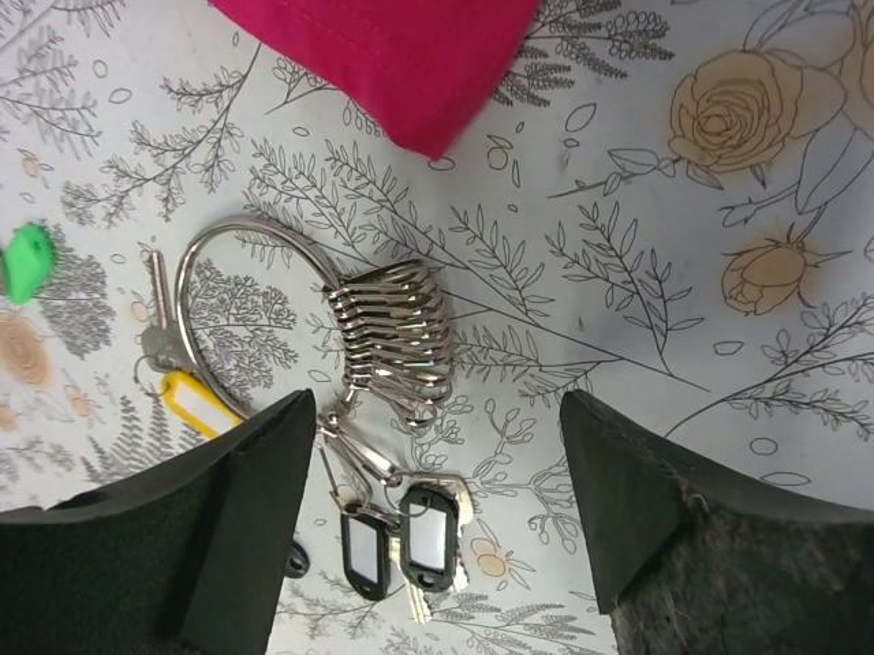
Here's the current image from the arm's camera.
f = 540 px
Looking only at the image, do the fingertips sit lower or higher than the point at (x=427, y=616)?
Higher
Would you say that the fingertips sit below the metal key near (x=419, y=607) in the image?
Nope
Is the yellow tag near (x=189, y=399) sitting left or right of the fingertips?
left
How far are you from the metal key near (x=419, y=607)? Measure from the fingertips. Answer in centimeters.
11.5
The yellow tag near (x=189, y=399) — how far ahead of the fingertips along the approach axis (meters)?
0.039
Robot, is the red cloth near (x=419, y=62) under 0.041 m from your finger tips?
Nope
